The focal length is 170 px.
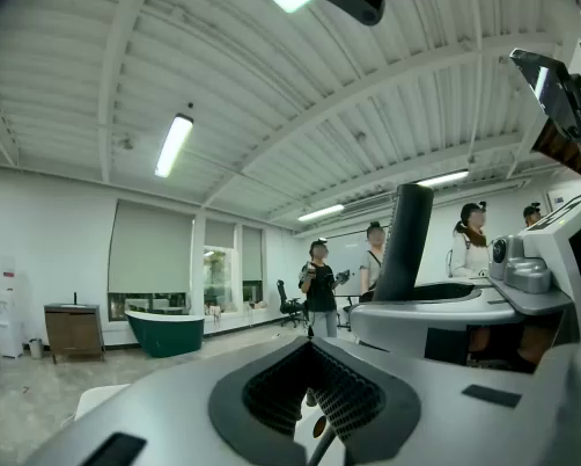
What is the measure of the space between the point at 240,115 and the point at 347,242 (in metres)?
2.022

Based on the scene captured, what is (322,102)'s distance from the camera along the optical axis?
154.7 cm

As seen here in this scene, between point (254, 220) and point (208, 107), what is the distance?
10.089ft

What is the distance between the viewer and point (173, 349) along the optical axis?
191.7 cm

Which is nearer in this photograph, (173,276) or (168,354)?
(168,354)

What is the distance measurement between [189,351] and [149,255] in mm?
1779

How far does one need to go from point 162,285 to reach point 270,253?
260.8 cm

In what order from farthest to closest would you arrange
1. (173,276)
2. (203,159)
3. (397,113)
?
(173,276) → (203,159) → (397,113)

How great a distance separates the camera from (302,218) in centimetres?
395.8

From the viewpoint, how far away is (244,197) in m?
3.570

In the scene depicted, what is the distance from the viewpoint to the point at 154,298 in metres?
2.603

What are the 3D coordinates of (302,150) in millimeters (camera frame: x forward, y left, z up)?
(2336, -156, 1159)

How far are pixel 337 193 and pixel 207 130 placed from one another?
2332 millimetres

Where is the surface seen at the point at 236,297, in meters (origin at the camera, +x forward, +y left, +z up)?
(3.662, 1.222, -1.416)

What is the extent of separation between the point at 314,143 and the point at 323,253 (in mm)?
1463

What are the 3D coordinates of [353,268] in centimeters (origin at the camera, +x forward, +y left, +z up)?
(216.4, -83.1, -46.0)

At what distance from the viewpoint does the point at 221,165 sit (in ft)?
8.080

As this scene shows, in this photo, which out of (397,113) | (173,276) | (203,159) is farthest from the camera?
(173,276)

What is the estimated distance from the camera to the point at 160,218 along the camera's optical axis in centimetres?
291.3

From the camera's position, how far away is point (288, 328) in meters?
3.493

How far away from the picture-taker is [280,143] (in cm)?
195.7

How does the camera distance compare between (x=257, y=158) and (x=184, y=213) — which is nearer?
(x=257, y=158)
